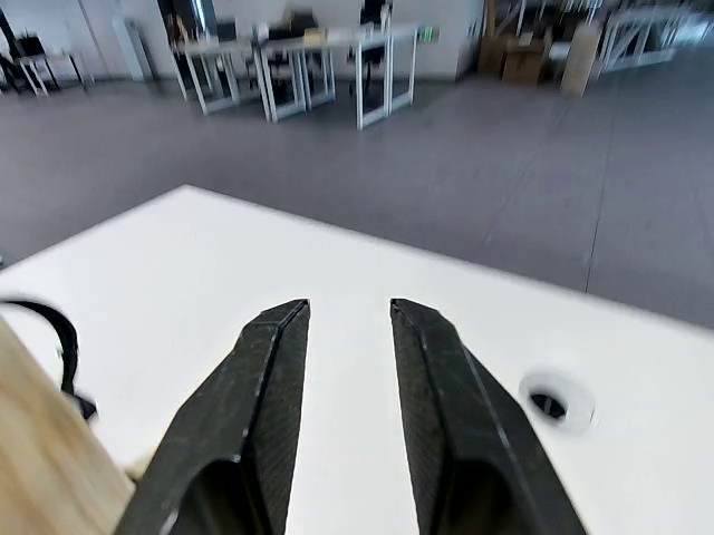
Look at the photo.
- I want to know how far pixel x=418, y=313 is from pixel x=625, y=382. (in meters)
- 0.30 m
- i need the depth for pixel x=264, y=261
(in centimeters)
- Depth: 47 cm.
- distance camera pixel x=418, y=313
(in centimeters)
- Pixel x=418, y=313 sits about 8 cm away.
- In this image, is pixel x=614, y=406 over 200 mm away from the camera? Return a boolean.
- true
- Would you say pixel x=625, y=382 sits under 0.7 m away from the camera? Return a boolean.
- true
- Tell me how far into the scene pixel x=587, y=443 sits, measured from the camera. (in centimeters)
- I'd say 25 cm.
